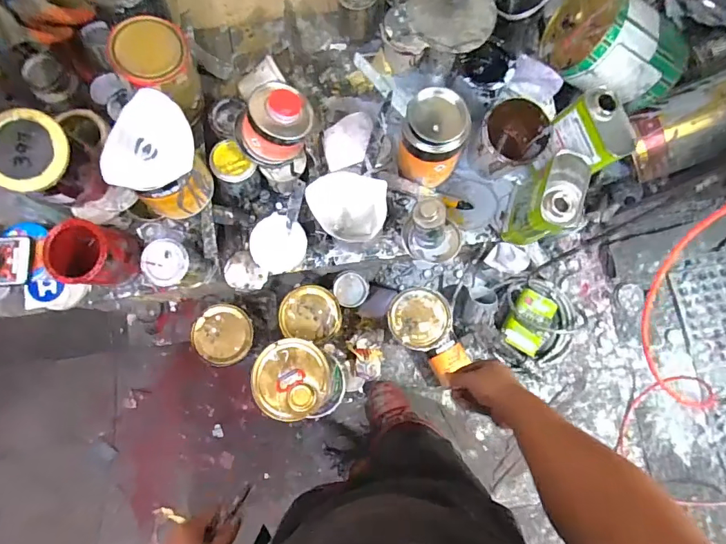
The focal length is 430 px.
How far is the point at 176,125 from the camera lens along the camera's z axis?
57.8 cm

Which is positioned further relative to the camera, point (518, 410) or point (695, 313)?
point (695, 313)

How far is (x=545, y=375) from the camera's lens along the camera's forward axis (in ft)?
4.382

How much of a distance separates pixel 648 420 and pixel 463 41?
1.350 meters

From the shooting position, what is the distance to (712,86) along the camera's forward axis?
792mm

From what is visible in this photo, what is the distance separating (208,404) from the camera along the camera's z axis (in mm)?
1336

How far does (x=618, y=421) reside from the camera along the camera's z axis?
134.3 cm

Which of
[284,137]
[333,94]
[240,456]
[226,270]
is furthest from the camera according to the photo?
[240,456]

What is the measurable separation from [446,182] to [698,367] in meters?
1.161

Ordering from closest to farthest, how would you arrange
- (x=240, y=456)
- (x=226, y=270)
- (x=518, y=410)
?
(x=518, y=410) < (x=226, y=270) < (x=240, y=456)

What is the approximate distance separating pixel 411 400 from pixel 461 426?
6.64 inches

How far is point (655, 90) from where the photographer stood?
840 millimetres

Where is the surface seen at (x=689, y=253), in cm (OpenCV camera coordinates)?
(105.0, -5.9, 139.3)

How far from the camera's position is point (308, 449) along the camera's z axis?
4.244 feet

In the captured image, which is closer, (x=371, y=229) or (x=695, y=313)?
(x=371, y=229)

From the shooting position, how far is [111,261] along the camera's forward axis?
70.3cm

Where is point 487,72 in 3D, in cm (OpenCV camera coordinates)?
(23.4, -37.6, 81.5)

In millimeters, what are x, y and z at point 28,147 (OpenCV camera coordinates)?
(-446, -166, 578)

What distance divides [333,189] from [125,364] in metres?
1.055

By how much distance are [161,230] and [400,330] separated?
0.630 meters

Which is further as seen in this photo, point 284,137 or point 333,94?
point 333,94

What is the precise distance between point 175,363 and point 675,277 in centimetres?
162.0

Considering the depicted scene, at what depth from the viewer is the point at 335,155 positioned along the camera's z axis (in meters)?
0.793
